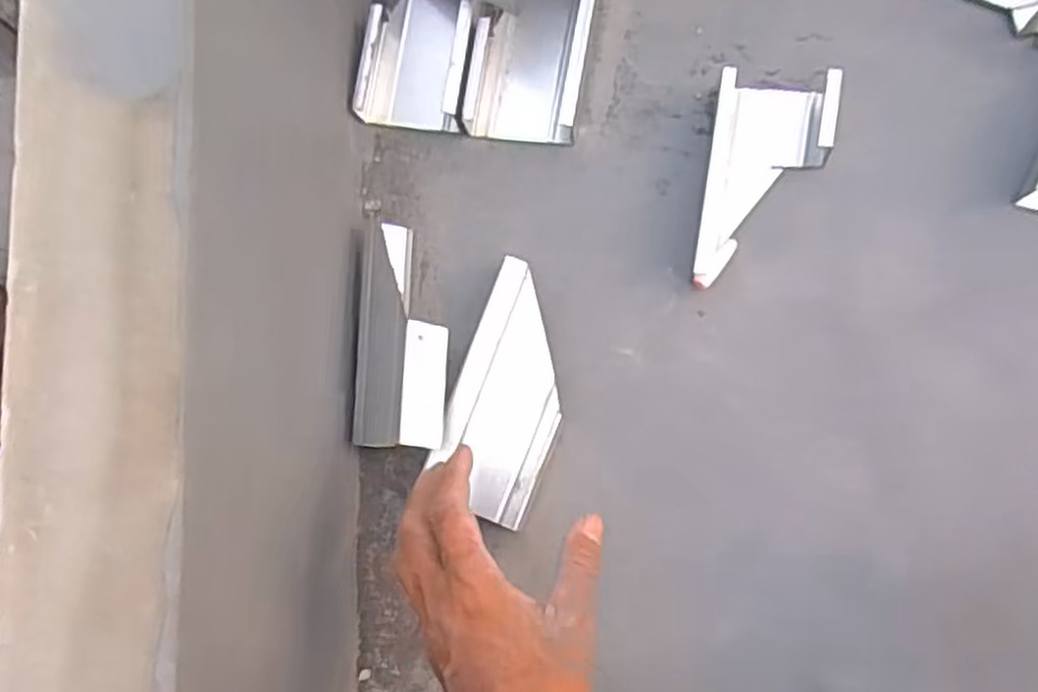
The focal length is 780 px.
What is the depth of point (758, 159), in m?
0.491
